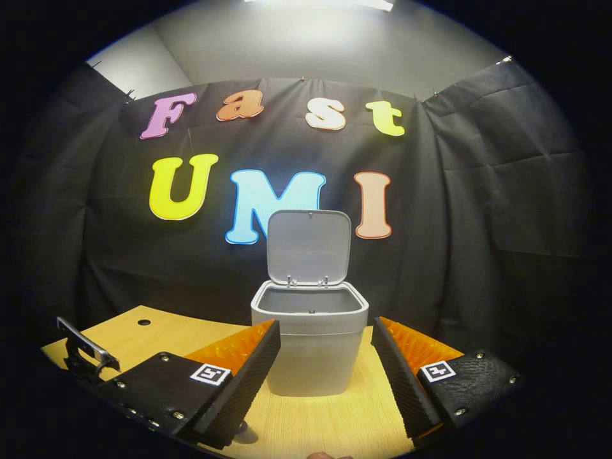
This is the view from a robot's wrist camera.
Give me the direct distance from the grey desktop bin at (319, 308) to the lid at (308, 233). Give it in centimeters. Somewhere around 22.3 centimeters.
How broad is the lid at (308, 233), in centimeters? 20.1 centimeters
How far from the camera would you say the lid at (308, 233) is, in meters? 0.477 meters, roughly.
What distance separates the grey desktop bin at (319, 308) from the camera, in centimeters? The depth is 50.0 centimeters.
